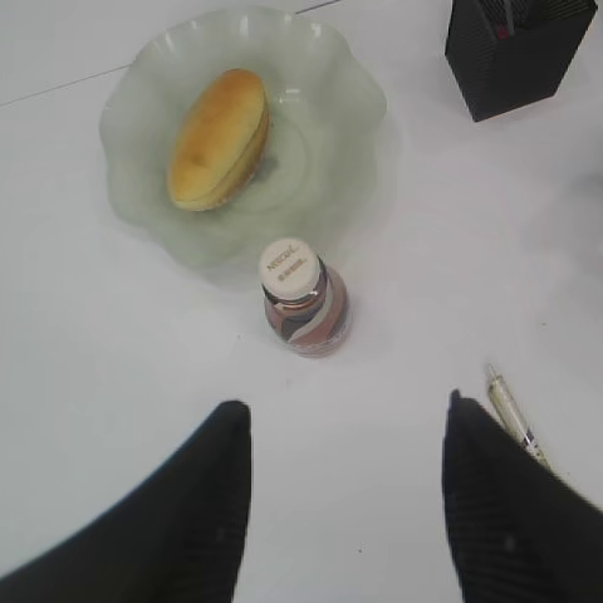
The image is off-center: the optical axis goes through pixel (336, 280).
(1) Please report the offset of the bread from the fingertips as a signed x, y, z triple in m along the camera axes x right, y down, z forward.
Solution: (-0.089, -0.135, 0.337)
